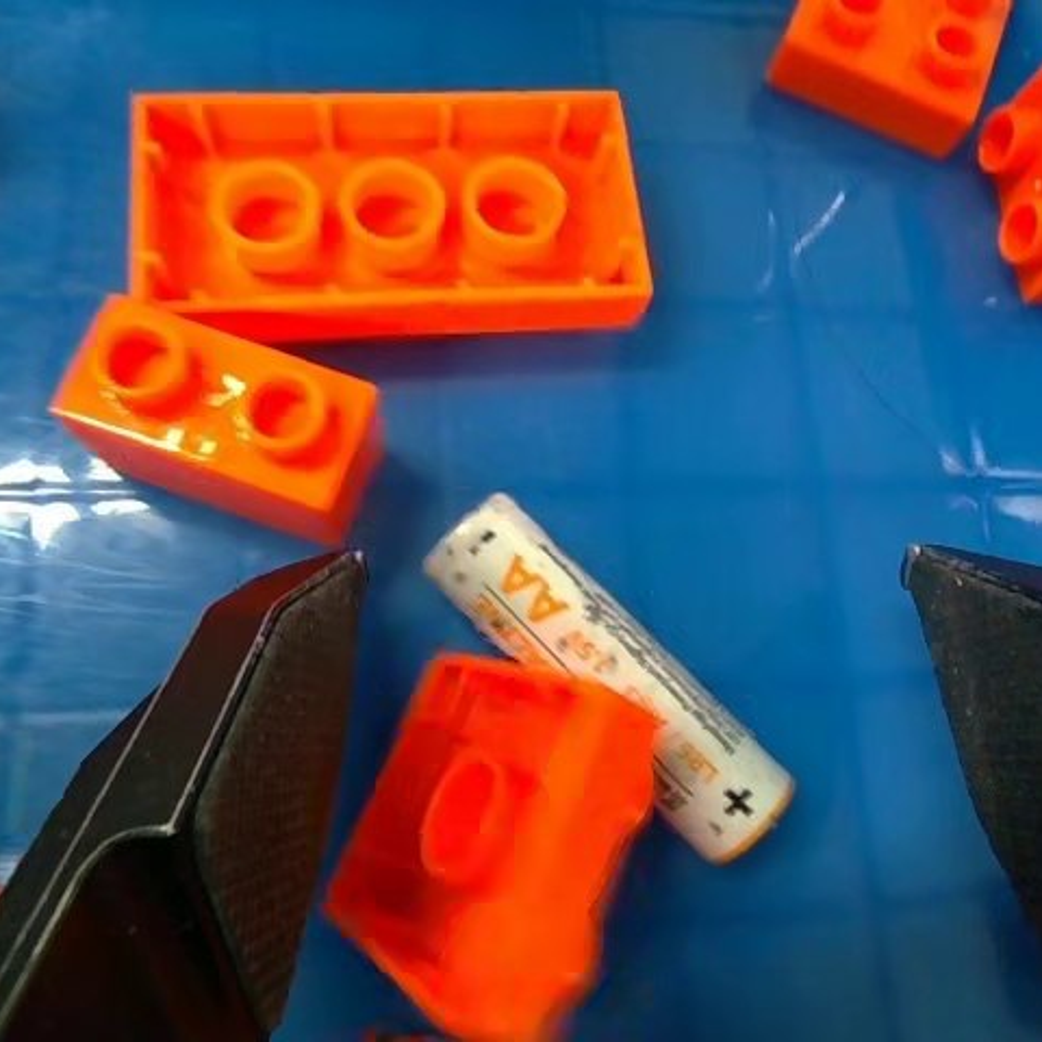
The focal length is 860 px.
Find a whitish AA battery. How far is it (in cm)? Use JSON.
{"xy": [637, 669], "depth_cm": 10.3}
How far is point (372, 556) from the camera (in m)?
0.113
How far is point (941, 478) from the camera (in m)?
0.126
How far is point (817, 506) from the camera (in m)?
0.122
